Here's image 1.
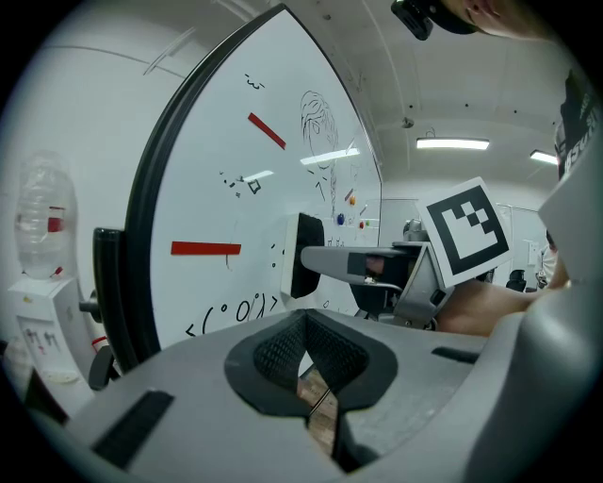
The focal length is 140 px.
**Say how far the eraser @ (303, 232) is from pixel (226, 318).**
5.4 inches

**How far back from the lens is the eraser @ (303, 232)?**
7.5 inches

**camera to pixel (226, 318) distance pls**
5.1 inches

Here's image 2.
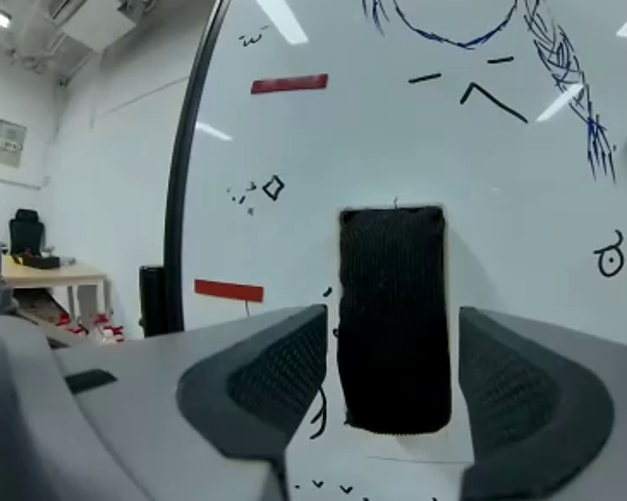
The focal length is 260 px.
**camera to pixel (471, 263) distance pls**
4.8 inches

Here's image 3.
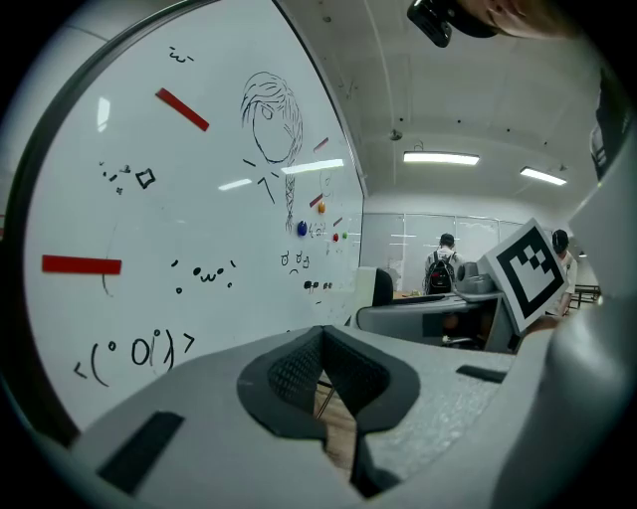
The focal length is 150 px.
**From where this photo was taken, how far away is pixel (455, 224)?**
97.9 inches

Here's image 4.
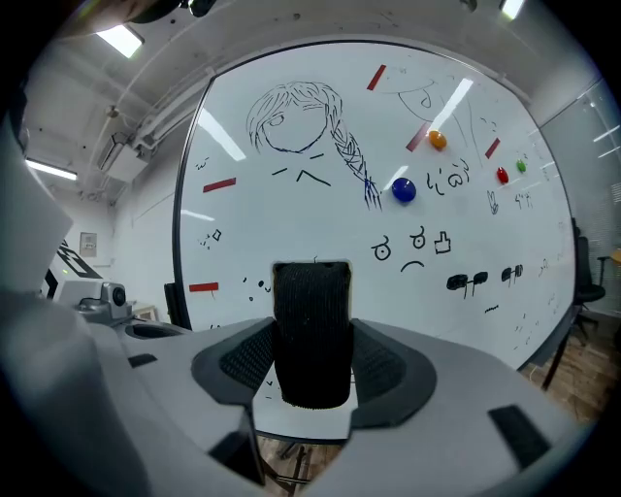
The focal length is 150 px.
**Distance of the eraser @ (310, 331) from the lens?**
3.2 inches

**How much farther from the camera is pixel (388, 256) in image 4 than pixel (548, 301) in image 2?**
1.8 inches

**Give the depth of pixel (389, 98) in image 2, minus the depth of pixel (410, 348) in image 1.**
3.5 inches

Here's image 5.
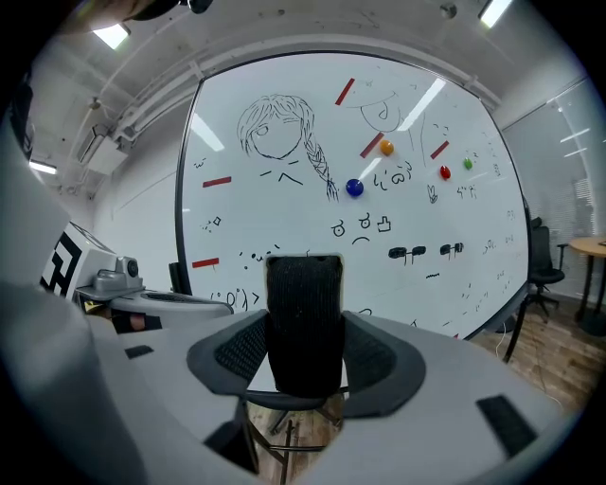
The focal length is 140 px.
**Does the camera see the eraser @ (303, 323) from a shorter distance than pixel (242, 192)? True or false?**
True

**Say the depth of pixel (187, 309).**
3.5 inches

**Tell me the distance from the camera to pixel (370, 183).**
8.8 inches

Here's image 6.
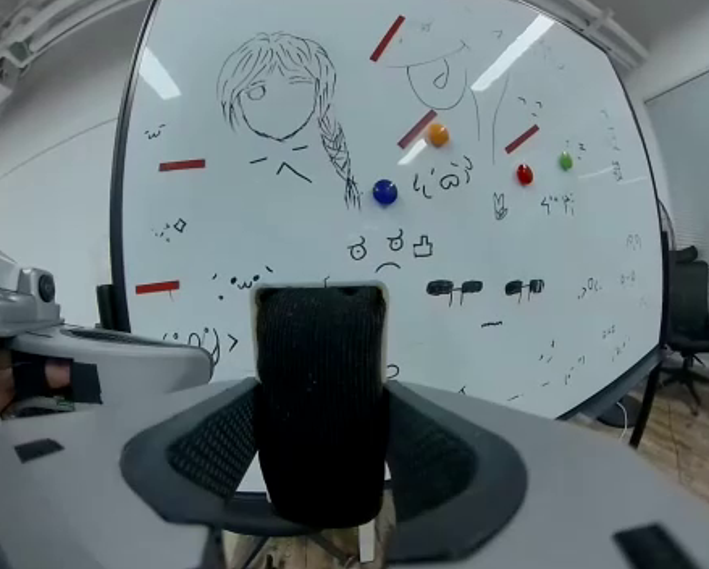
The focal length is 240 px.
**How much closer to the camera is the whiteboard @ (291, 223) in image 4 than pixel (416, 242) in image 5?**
2.0 inches

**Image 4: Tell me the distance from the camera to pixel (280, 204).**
6.7 inches

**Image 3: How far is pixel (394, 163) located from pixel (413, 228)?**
53.6 inches

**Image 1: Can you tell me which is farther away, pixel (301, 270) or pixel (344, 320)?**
Pixel (301, 270)

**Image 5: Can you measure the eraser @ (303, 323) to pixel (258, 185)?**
8.7 inches

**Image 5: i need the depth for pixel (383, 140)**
8.6 inches

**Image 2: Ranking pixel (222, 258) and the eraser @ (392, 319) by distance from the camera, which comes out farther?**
Pixel (222, 258)

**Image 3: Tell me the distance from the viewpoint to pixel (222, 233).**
5.7 inches

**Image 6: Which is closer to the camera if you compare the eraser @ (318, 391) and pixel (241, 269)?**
The eraser @ (318, 391)

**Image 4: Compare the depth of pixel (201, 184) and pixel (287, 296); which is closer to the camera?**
Pixel (287, 296)

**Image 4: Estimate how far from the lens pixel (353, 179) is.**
6.3 inches

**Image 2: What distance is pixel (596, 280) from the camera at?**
3.6 inches

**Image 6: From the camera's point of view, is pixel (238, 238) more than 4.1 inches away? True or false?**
True

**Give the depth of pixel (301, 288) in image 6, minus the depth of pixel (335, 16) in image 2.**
-1.7 inches

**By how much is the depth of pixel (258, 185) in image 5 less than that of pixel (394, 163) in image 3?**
90.2 inches

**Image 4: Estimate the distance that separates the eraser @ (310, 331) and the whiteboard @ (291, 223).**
4.7 inches

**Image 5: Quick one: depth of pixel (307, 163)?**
9.0 inches

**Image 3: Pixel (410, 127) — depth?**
79.2 inches

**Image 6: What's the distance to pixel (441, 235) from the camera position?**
11.5 inches

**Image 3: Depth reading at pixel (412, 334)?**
4.0 inches

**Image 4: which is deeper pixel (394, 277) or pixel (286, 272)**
Pixel (394, 277)

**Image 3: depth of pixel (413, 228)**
110.4 inches

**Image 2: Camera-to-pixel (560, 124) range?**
3.5 inches

